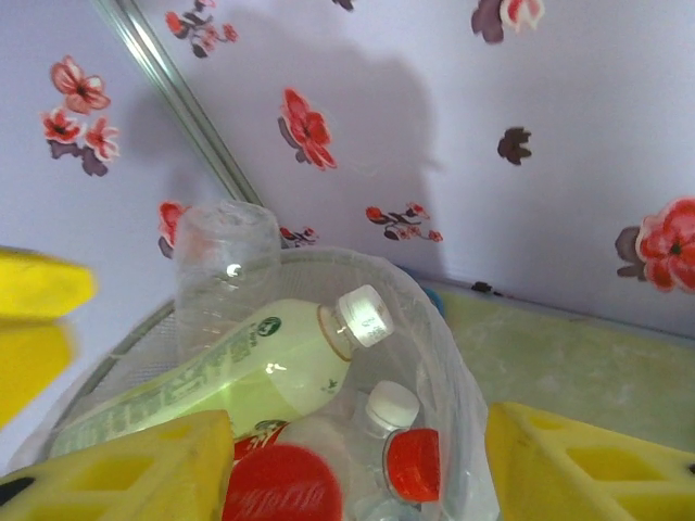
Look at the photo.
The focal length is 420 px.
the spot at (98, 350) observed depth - 23.9 inches
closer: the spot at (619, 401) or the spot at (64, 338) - the spot at (64, 338)
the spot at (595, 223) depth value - 16.3 inches
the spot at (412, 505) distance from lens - 7.1 inches
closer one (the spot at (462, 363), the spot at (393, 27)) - the spot at (462, 363)
